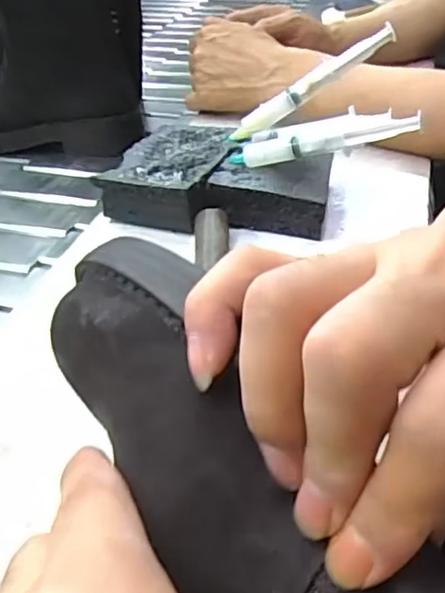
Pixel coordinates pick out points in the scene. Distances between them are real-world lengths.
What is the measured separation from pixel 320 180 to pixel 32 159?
41.5cm

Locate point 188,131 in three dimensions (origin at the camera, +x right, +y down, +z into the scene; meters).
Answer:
(-0.029, -0.142, 0.503)

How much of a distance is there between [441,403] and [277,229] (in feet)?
1.01

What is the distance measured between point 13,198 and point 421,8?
1.932 feet

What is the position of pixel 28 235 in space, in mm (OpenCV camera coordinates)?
(-185, -57, 555)

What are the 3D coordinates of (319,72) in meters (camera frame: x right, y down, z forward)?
(0.077, -0.175, 0.455)

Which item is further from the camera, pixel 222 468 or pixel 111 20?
pixel 111 20

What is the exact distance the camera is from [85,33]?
2.196ft

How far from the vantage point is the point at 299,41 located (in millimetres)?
691

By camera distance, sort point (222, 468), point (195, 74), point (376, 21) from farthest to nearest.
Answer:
point (376, 21) > point (195, 74) > point (222, 468)

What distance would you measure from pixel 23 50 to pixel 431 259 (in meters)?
0.65

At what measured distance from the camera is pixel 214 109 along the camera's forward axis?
0.63 metres

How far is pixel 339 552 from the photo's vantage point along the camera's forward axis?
0.14m

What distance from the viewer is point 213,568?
13.9 cm

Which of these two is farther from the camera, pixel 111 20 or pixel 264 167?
pixel 111 20

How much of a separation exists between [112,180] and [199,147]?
0.294 ft

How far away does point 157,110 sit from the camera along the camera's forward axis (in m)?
0.84

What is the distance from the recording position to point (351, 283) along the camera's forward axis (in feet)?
0.47

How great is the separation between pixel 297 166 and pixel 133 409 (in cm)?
31.1

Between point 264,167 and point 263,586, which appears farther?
point 264,167

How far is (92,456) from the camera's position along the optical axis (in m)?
0.17

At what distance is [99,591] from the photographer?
0.10 m

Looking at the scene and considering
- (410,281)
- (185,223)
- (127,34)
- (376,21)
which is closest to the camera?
(410,281)
